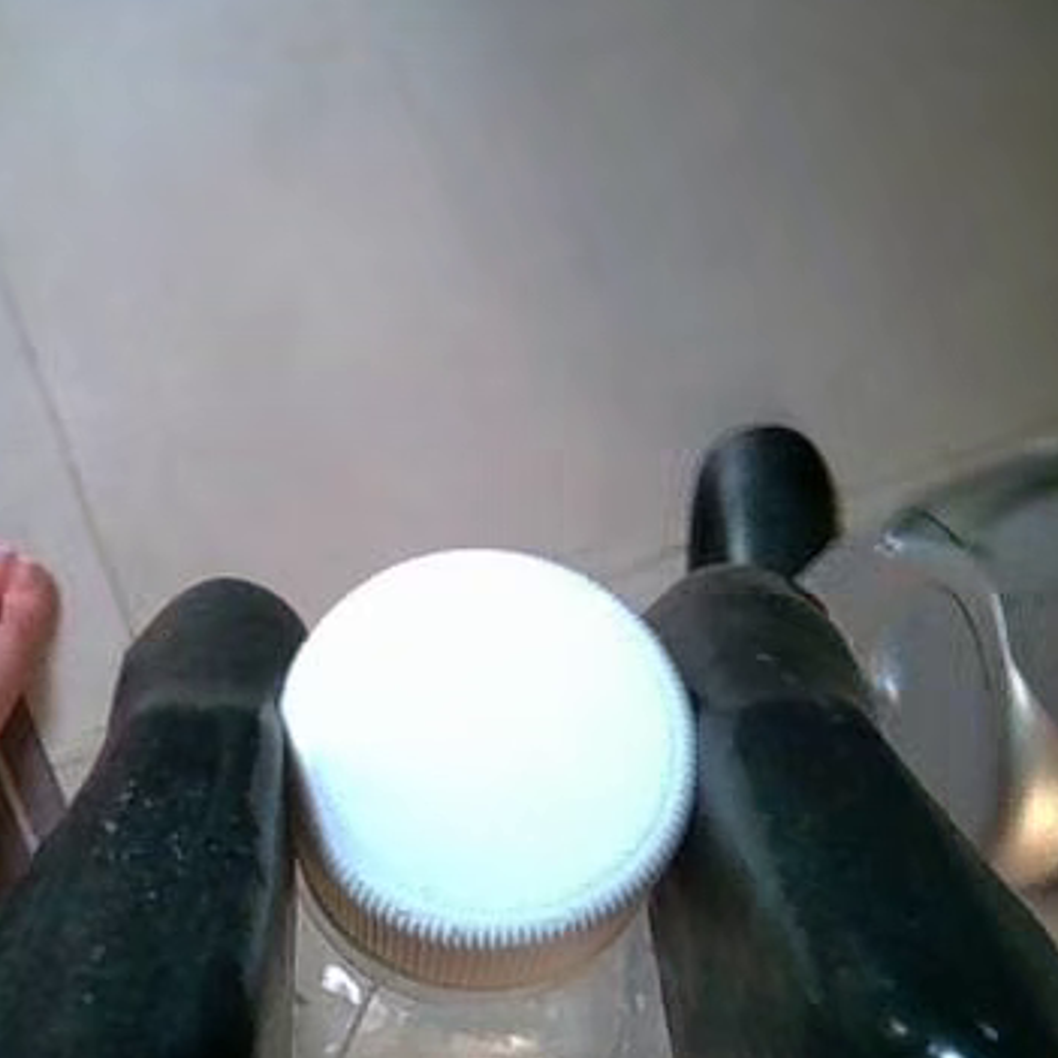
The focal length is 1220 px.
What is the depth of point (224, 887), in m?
0.062
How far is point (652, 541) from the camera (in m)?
0.648
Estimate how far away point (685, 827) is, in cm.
7.7
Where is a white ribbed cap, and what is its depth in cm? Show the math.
Position in the image: (486, 715)
Opposite edges: (488, 553), (488, 987)
Size in the image = 987 - 553 = 434 px
Real size ≈ 2.9 cm
Depth = focal length × real size / size in the image = 1220 × 2.9 / 434 = 8.2 cm
